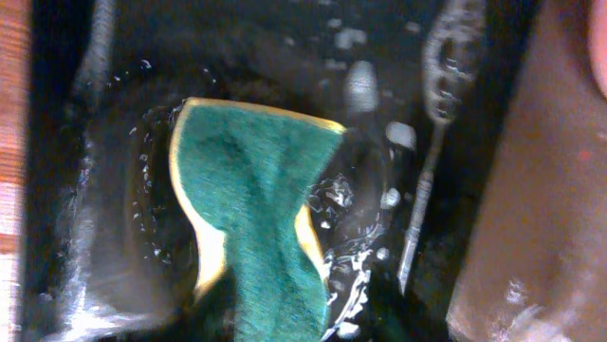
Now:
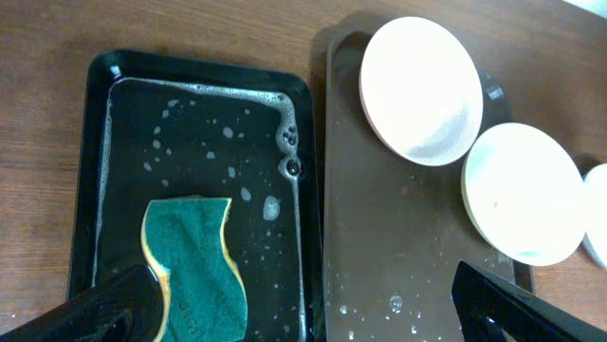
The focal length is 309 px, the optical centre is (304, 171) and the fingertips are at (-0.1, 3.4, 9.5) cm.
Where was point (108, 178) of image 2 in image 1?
[114, 29]
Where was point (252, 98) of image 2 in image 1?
out of view
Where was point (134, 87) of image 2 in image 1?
out of view
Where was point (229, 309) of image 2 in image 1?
[300, 303]
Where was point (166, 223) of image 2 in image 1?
[217, 155]
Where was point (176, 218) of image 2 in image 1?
[237, 148]
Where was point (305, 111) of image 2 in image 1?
out of view
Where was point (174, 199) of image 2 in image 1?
[236, 107]
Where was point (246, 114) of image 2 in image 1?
out of view
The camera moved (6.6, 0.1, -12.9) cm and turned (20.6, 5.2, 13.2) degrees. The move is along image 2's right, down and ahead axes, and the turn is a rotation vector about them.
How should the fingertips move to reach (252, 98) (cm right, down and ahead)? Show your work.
Same point in image 1: out of view, so can't triangulate
Depth by eye: about 32.1 cm
Right of the camera = (x - centre x) * depth / focal length = (252 - 304) * 32.1 / 309 = -5.4 cm
Down from the camera = (y - centre y) * depth / focal length = (98 - 171) * 32.1 / 309 = -7.6 cm
Offset = (right, down, depth) - fingertips = (-5.4, -7.6, 32.1) - (-0.1, 3.4, 9.5) = (-5.3, -11.0, 22.6) cm
Would closing now pinch that exact spot? no
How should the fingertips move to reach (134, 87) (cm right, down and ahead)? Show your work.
Same point in image 1: out of view, so can't triangulate
Depth by eye: about 28.2 cm
Right of the camera: about -15.7 cm
Down from the camera: about -7.7 cm
Offset = (right, down, depth) - fingertips = (-15.7, -7.7, 28.2) - (-0.1, 3.4, 9.5) = (-15.6, -11.1, 18.7) cm
Would closing now pinch that exact spot? no
